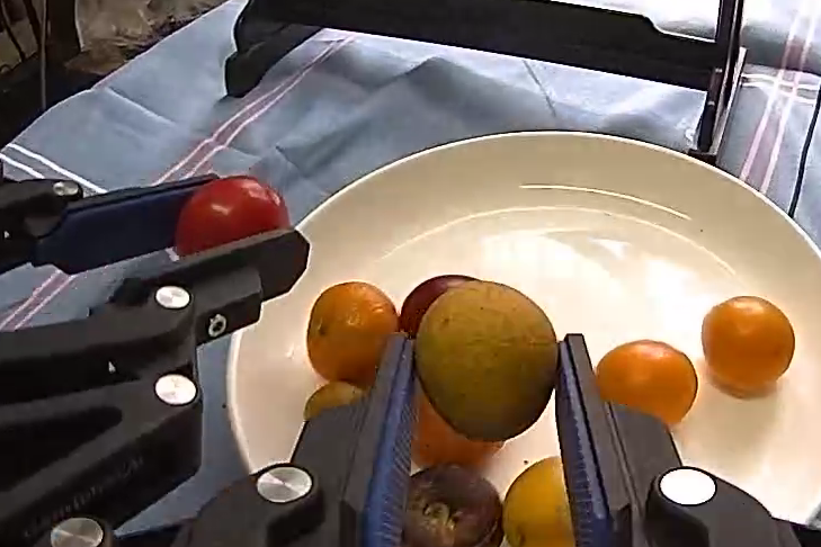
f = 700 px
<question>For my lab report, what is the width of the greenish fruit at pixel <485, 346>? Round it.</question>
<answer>Close to 1 in.</answer>
